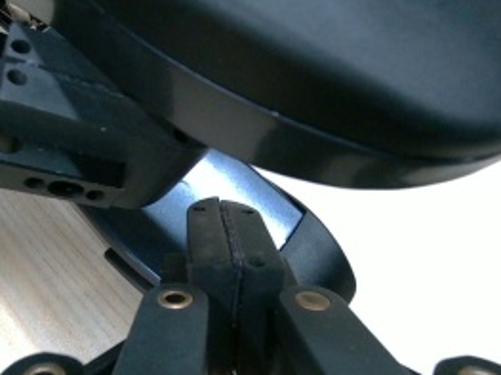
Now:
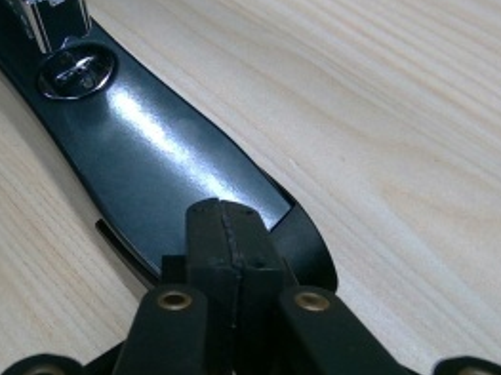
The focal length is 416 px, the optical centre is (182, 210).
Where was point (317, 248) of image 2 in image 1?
[333, 255]
